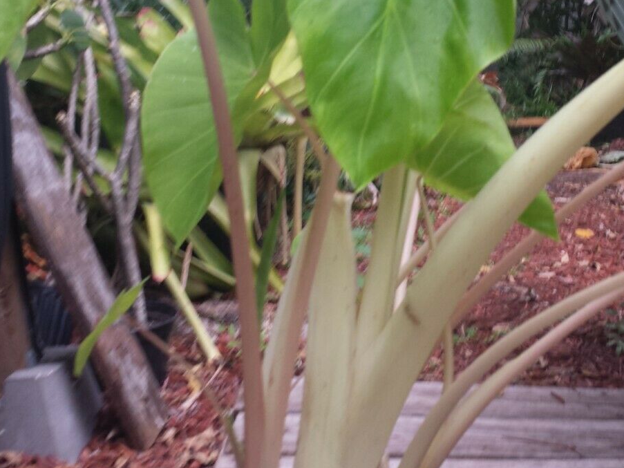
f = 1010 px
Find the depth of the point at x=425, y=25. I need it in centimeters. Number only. 69.7
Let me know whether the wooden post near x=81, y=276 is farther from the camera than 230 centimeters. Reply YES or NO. NO
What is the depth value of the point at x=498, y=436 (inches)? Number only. 54.6
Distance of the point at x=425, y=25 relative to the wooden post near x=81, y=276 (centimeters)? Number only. 84.8
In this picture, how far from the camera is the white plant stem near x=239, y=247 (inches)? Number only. 32.4
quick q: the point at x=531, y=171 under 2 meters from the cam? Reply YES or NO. YES
